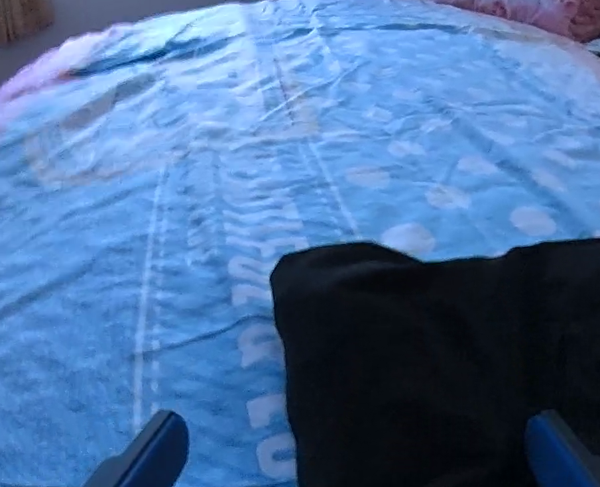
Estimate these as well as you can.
* **point (71, 334) or point (589, 482) nearer camera:** Point (589, 482).
* **camera-to-point (500, 130) distance:** 339 mm.
* **camera range to point (418, 155):** 307 mm.
* **point (208, 168) depth (from camera):** 310 mm.
* **foreground pick, point (373, 377) vs point (289, 52):** Point (373, 377).
* **d(point (71, 334), point (289, 52)):** 496 mm.
